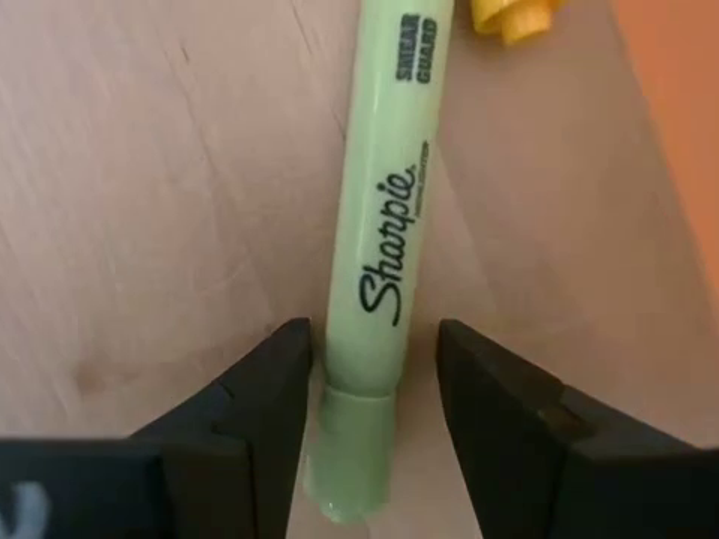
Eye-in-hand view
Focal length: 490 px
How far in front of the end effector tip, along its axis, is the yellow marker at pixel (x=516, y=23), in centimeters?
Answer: 0.9 cm
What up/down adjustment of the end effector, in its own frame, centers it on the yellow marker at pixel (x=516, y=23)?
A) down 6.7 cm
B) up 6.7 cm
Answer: B)
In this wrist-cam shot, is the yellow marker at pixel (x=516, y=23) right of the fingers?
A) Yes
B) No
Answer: A)
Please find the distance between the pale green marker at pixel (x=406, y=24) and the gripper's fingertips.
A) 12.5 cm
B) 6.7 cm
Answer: B)
